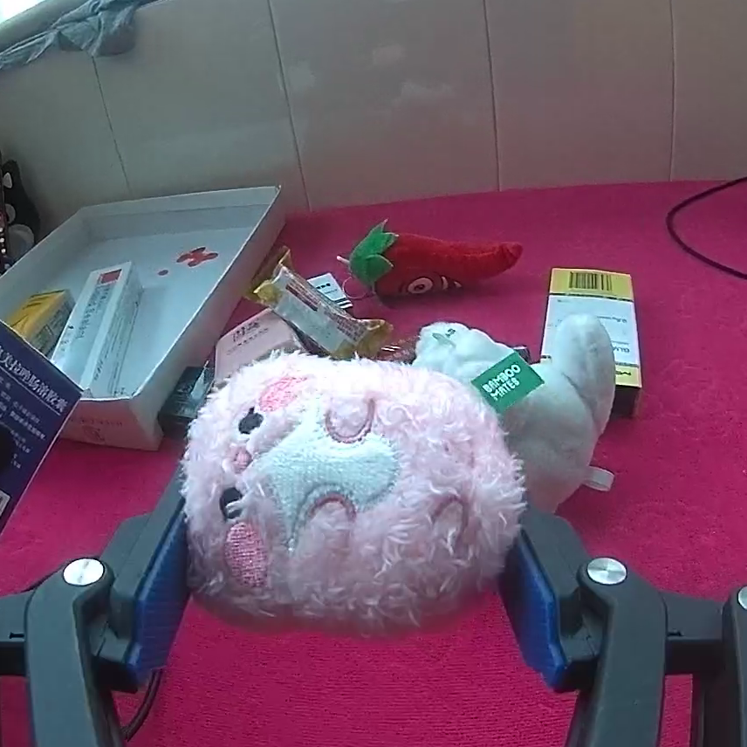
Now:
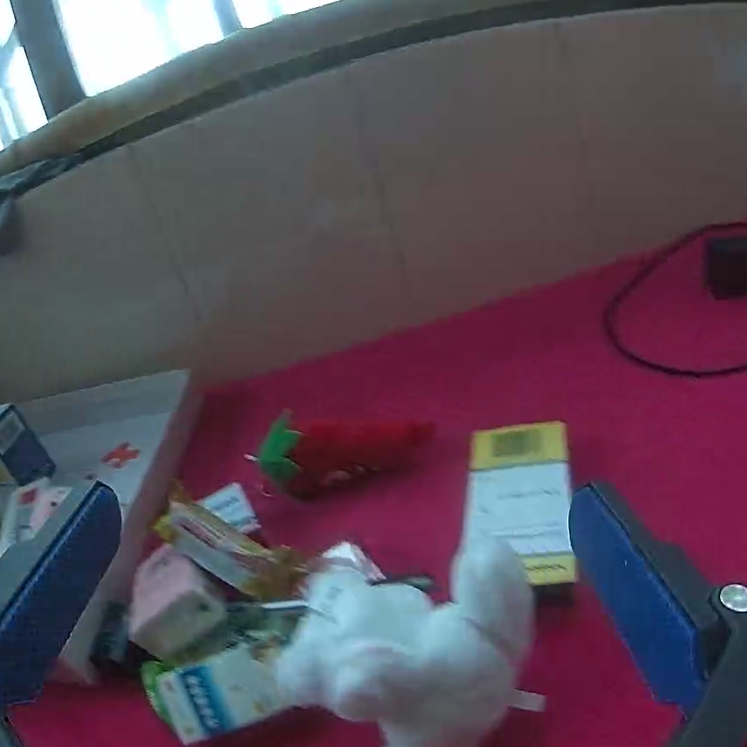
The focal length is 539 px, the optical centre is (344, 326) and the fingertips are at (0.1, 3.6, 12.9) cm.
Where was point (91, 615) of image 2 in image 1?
[168, 373]
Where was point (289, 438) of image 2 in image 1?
[387, 239]
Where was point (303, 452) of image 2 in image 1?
[398, 253]
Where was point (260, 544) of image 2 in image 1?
[355, 317]
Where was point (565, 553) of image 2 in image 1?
[632, 365]
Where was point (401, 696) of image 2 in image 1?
[505, 425]
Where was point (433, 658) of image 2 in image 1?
[537, 396]
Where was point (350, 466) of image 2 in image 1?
[436, 276]
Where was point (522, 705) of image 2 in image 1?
[590, 483]
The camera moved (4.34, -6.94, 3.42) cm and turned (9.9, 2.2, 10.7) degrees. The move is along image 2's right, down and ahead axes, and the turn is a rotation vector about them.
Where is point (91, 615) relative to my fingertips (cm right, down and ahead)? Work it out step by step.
In image 1: (168, 373)
Lens distortion: too large to triangulate
Estimated depth ≈ 25.5 cm
Right of the camera ≈ -14.7 cm
Down from the camera ≈ 16.8 cm
Offset = (right, down, depth) - fingertips = (-14.7, 16.8, 25.5) - (0.1, 3.6, 12.9) = (-14.8, 13.2, 12.6) cm
Between the fingers? no
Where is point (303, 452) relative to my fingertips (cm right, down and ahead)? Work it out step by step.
In image 1: (398, 253)
Lens distortion: small
Corrected for the turn = (398, 253) rotated by (-9.9, -2.2, -10.7) degrees = (371, 339)
Shift in y = 339 - 452 = -113 px
Pixels from centre = 339 - 326 = 13 px
Depth = (focal length · move down - pixels from centre · move ahead) / shift = (539 · (-6.94) - 13 · 3.42) / (-113) = (-3740.66 - 44.46) / (-113) = -3785.12 / (-113) = 33.5 cm
Right of the camera ≈ -2.6 cm
Down from the camera ≈ 8.0 cm
Offset = (right, down, depth) - fingertips = (-2.6, 8.0, 33.5) - (0.1, 3.6, 12.9) = (-2.7, 4.4, 20.6) cm
Between the fingers? no
